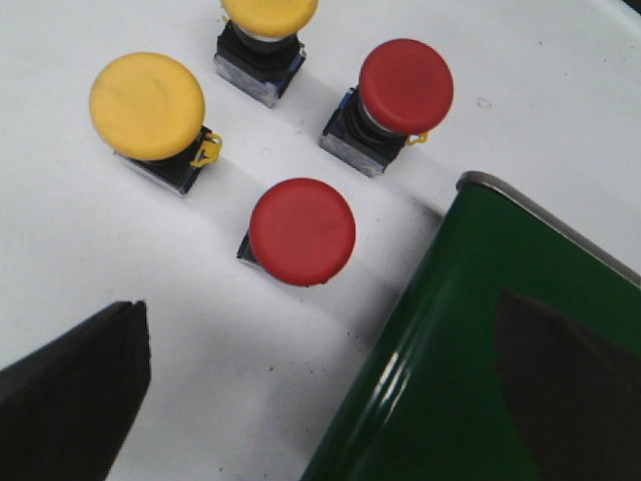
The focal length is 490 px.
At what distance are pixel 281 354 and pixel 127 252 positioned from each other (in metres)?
0.087

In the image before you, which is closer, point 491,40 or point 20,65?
point 20,65

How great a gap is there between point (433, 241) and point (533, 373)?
0.111 m

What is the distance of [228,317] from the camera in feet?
0.768

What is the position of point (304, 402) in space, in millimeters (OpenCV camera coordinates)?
(-8, 87, 233)

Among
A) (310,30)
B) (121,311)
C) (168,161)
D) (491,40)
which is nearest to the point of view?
(121,311)

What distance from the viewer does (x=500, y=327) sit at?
10.3cm

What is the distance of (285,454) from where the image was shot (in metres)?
0.228

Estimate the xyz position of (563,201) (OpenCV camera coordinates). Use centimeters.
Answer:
(13.6, -0.9, 27.8)

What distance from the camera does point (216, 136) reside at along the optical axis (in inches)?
8.27

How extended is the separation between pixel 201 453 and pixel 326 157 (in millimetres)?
152

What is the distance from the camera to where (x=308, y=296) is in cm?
24.2

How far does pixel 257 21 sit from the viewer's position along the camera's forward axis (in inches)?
7.20

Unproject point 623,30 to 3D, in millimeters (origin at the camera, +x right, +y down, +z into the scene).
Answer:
(188, -117, 307)

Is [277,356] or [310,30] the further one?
[310,30]

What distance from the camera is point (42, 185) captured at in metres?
0.228

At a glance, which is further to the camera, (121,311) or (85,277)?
(85,277)

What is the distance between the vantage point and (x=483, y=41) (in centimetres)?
28.6

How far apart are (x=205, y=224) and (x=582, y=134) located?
22.0 centimetres

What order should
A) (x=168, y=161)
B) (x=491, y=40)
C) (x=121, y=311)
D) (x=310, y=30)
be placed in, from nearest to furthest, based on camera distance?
(x=121, y=311) → (x=168, y=161) → (x=310, y=30) → (x=491, y=40)

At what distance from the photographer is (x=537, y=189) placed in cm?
27.6

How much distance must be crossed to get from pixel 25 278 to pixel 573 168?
0.945 ft

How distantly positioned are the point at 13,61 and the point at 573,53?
0.999 ft
